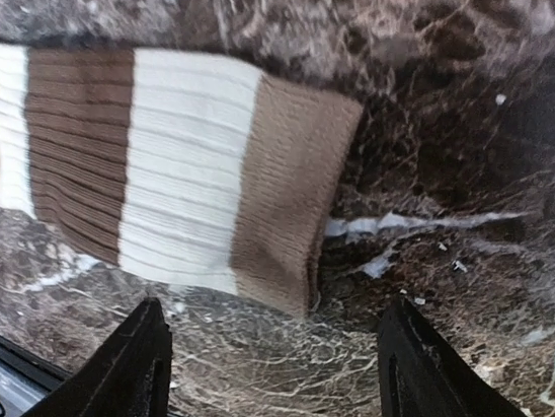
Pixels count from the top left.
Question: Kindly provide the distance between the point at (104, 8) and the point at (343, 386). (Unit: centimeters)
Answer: around 16.7 cm

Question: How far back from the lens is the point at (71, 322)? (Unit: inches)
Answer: around 6.6 in

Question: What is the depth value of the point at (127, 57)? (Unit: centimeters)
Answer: around 10.2 cm

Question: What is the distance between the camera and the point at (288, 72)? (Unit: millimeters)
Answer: around 90 mm

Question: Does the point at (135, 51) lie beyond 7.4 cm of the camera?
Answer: yes

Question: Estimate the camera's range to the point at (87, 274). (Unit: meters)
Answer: around 0.146 m

